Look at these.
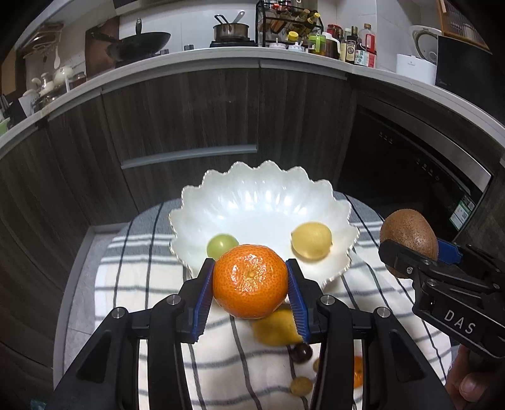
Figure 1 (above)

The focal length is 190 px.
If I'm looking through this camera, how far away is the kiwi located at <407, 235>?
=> ~11.2 centimetres
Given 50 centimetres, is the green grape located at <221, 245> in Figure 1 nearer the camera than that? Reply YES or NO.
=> YES
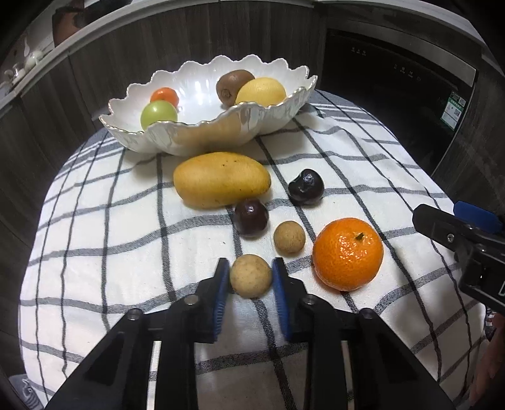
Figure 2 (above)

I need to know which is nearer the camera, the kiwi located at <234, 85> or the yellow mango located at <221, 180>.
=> The yellow mango
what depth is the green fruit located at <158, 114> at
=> ~18.5 centimetres
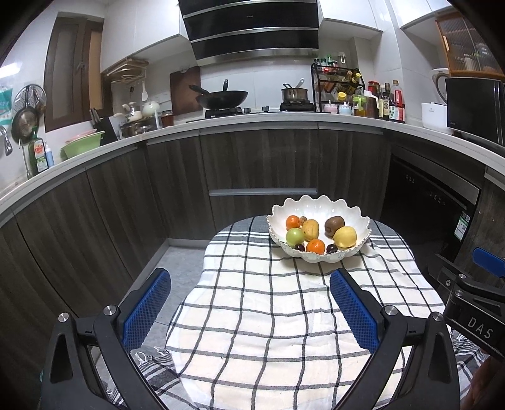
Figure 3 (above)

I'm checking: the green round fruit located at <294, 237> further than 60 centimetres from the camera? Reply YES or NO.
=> NO
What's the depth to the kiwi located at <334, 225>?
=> ~48.2 centimetres
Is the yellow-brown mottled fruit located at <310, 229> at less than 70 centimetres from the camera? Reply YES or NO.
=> YES
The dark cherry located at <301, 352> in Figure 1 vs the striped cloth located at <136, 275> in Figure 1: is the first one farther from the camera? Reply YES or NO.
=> NO
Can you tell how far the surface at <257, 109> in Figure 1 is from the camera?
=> ~63.4 centimetres
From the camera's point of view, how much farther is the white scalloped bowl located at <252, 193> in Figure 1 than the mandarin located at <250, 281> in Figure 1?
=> ~28.7 centimetres
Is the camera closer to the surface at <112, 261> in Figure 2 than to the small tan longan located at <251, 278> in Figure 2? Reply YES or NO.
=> NO
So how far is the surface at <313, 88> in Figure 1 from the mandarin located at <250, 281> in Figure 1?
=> ~74.6 centimetres
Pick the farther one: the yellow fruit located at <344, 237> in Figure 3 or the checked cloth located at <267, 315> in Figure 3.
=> The yellow fruit
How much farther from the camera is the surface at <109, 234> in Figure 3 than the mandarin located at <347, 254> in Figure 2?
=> 65.5 centimetres
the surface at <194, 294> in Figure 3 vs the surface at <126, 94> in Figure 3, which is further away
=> The surface at <126, 94> in Figure 3
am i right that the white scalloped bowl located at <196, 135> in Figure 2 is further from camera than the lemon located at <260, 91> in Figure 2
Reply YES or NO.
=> NO
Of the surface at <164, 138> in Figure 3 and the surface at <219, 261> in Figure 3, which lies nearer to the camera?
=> The surface at <219, 261> in Figure 3
